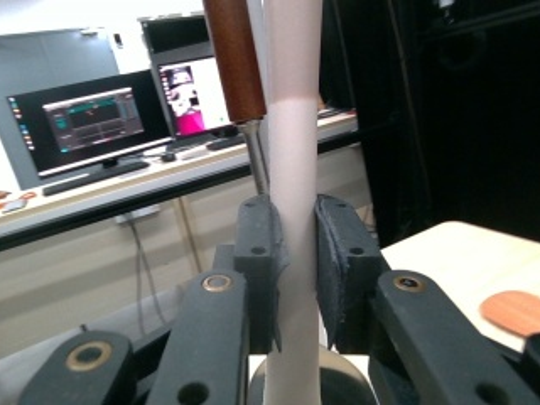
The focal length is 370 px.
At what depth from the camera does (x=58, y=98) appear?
1471 mm

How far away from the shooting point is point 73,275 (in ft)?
4.261

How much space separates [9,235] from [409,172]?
1359 mm

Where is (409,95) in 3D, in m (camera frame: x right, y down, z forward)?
(0.511, -0.394, 1.358)

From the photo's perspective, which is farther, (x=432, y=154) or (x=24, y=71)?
(x=24, y=71)

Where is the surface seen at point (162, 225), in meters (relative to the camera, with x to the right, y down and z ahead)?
(-0.427, 0.091, 1.445)

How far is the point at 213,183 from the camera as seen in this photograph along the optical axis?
1122 mm

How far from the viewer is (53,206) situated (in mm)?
1204

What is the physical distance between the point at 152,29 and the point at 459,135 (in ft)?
10.735

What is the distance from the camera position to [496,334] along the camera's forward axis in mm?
421

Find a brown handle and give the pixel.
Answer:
[233, 58]

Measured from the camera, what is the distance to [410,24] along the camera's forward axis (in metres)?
1.298

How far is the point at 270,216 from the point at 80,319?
4.856 ft

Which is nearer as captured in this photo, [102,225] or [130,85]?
[102,225]

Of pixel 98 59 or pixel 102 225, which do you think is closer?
pixel 102 225

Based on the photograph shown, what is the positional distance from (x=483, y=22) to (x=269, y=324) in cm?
143.1

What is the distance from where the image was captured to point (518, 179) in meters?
1.278

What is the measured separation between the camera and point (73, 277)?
51.15 inches
